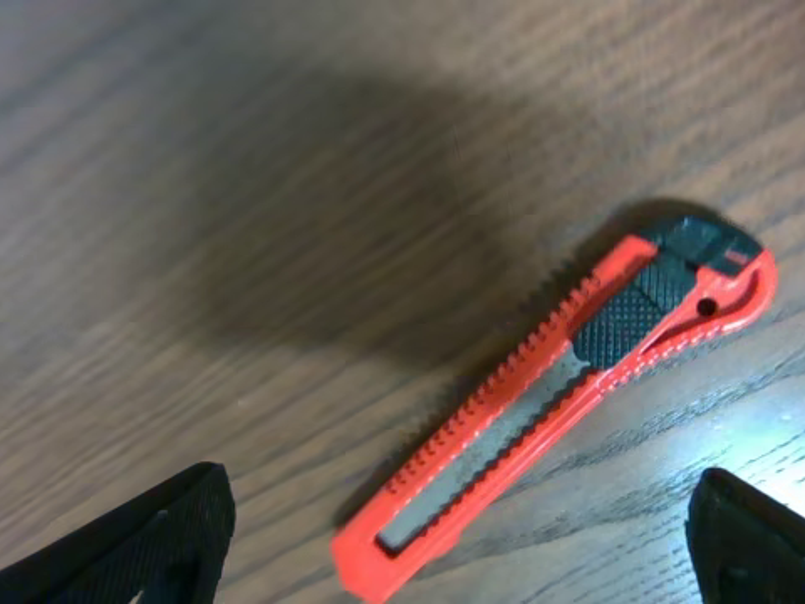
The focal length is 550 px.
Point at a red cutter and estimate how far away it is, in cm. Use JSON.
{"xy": [681, 286], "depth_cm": 13.5}
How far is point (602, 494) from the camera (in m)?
0.155
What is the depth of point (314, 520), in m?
0.168
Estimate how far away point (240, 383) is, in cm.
16.9
